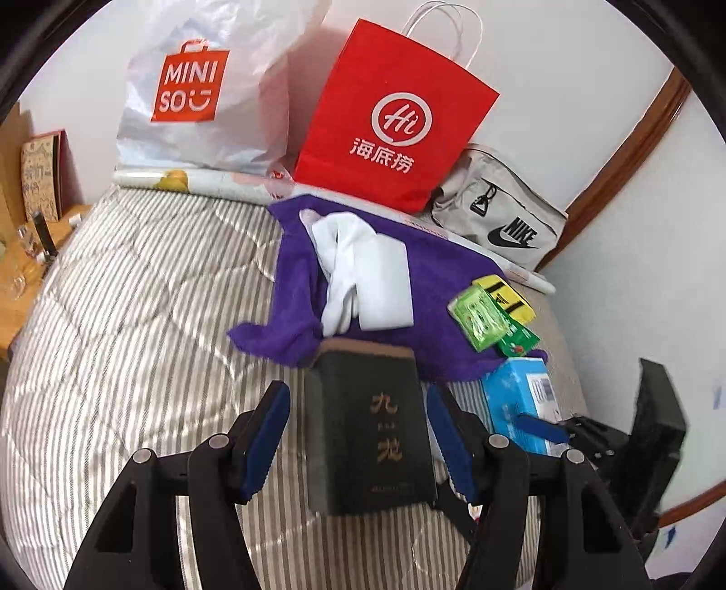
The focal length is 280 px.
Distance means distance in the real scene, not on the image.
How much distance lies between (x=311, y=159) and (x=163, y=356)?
1.074 ft

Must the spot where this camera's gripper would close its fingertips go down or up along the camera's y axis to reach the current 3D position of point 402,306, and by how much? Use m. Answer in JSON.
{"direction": "up", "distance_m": 0.043}

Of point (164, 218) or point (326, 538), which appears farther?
point (164, 218)

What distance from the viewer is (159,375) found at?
179 millimetres

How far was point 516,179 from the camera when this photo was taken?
0.410 metres

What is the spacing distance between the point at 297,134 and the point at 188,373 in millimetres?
354

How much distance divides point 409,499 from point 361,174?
40.8 cm

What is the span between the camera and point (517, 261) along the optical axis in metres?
0.506

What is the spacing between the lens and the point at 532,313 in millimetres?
353

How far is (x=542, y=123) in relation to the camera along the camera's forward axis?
393mm

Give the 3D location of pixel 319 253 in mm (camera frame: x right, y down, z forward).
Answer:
(-38, -60, 268)

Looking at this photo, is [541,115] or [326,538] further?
[541,115]

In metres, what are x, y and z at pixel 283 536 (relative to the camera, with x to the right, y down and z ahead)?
(-0.055, 0.164, 0.152)

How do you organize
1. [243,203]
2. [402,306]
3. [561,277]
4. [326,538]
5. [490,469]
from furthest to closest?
[561,277] → [243,203] → [402,306] → [326,538] → [490,469]

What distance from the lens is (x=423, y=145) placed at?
34.8cm

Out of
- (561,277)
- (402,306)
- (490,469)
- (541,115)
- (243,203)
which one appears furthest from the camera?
(561,277)

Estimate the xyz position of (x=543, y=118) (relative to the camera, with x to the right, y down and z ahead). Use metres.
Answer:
(0.395, -0.419, 0.380)

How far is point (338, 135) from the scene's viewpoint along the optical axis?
330 mm

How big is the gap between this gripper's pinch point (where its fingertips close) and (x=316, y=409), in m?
0.068

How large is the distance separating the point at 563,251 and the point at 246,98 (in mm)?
854

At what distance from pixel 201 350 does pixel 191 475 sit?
0.175 m

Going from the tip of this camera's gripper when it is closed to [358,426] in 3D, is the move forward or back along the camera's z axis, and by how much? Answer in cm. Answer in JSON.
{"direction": "forward", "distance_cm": 3.5}

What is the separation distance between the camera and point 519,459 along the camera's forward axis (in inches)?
2.49

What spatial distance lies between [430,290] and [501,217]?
0.229m

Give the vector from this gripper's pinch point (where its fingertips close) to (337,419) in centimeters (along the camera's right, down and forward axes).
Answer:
(-1.3, 3.0, 3.4)

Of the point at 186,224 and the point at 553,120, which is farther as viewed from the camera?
the point at 553,120

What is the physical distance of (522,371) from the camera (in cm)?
27.5
